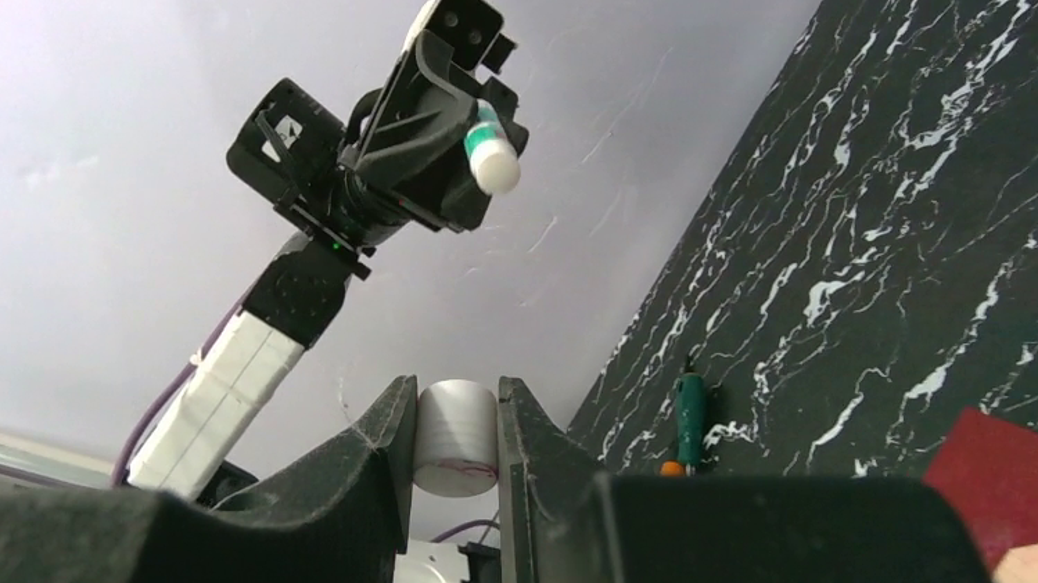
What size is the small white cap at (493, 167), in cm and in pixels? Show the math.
True span ≈ 1.8 cm
Edges: (471, 173), (517, 161)
Apparent span = √((517 - 471)² + (173 - 161)²) = 48 px
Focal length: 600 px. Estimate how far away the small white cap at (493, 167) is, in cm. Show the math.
Distance = focal length × true span / apparent span = 600 × 1.8 / 48 = 22.5 cm
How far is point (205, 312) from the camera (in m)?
0.76
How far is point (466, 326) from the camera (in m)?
0.80
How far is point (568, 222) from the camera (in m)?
0.76
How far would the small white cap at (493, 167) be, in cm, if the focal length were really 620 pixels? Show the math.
Distance = focal length × true span / apparent span = 620 × 1.8 / 48 = 23.2 cm
